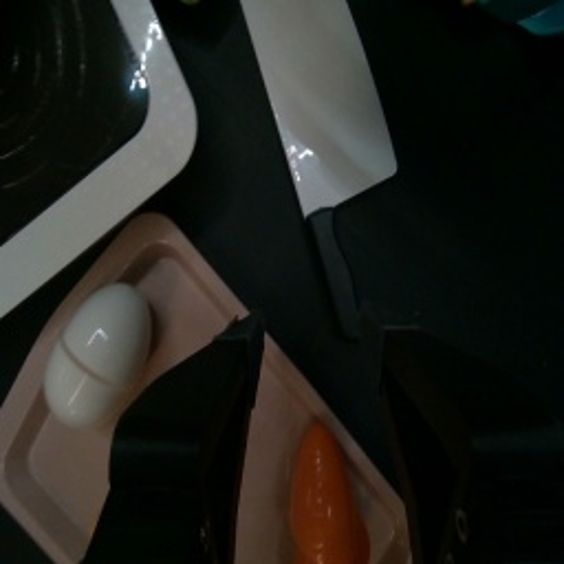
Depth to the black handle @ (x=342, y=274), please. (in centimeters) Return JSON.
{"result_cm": 16.5}
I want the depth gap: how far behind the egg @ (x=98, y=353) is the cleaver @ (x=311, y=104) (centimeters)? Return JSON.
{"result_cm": 3.6}
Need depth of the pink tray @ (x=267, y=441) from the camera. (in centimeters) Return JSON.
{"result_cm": 16.4}
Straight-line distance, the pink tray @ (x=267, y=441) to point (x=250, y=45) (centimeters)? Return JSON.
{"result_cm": 14.2}
